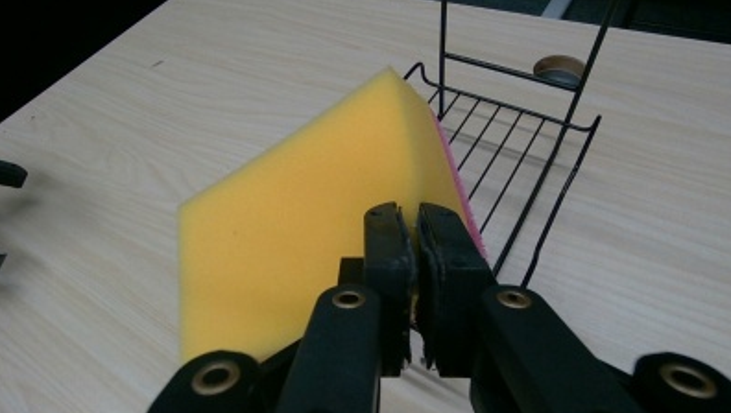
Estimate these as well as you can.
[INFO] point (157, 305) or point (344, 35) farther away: Point (344, 35)
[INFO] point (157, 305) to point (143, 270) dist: 38 mm
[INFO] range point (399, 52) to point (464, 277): 397 mm
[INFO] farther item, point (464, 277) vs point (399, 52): Point (399, 52)
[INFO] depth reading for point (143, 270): 322 mm
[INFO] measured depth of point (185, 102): 438 mm
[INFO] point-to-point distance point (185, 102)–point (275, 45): 123 mm
